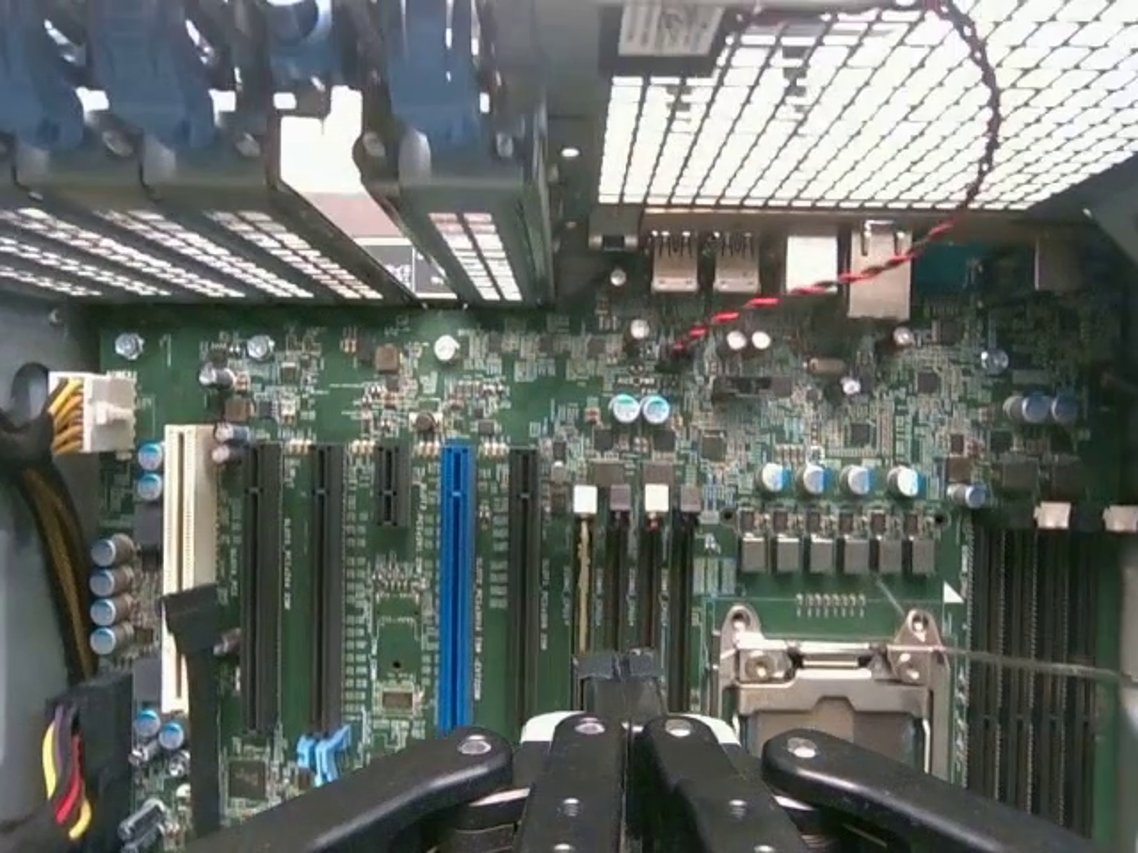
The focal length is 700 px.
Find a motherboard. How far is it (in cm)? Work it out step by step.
Pixel: (440, 505)
Edge pixels: (100, 556), (1101, 538)
Size in pixels = sqrt((1101 - 100)^2 + (556 - 538)^2) = 1001 px
Actual size: about 31.0 cm
Depth = focal length * actual size / size in pixels = 700 * 31.0 / 1001 = 21.7 cm
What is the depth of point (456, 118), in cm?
10.2
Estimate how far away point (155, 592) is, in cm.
22.0
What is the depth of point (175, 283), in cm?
19.0
